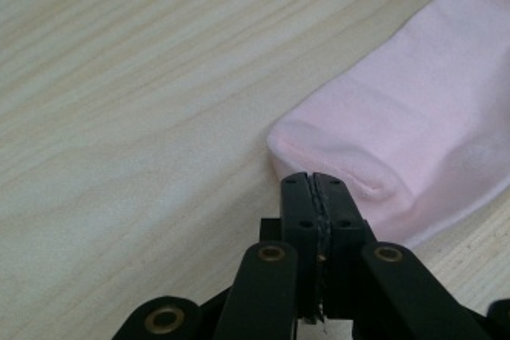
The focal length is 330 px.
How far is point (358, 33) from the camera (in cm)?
14.1
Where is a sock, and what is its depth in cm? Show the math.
Position in the image: (426, 126)
Edge pixels: (398, 32), (503, 189)
Size in pixels = sqrt((503 - 398)^2 + (189 - 32)^2) = 189 px
True size: about 7.7 cm
Depth = focal length * true size / size in pixels = 330 * 7.7 / 189 = 13.4 cm
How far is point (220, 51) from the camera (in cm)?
13.4
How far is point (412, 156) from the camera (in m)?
0.128
